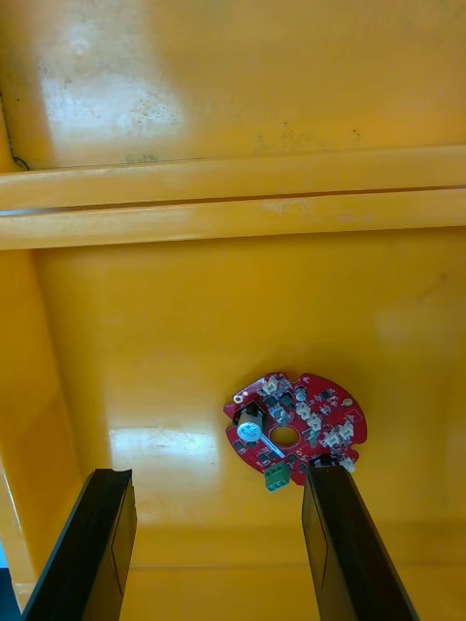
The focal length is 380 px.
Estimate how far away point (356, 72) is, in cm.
19.8
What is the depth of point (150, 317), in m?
0.243
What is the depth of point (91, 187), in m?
0.158
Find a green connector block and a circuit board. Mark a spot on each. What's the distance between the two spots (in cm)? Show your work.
Green connector block: pixel (276, 477), depth ≈ 26.0 cm
Circuit board: pixel (320, 417), depth ≈ 24.6 cm
Gap across the image ≈ 5.3 cm
Depth gap = 26.0 - 24.6 = 1.4 cm
Distance = √(gap across the image² + depth gap²) = √(5.3² + 1.4²) = 5.5 cm
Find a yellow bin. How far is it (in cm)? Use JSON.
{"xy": [162, 216], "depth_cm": 16.1}
